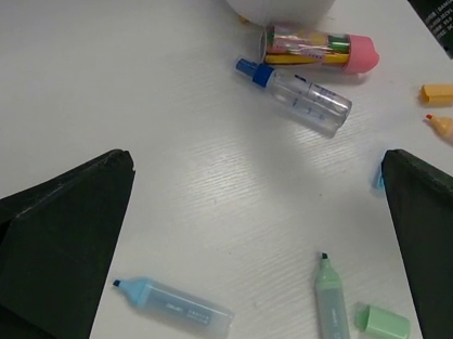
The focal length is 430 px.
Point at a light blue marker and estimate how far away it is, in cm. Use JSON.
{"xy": [206, 318], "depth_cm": 34.5}
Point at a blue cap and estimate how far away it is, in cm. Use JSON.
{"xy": [259, 72], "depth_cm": 44.4}
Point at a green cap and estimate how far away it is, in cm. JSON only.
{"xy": [382, 324], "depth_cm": 36.2}
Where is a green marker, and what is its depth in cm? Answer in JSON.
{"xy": [333, 321], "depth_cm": 35.9}
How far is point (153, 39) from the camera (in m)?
0.461
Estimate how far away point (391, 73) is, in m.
0.503
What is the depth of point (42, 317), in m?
0.095
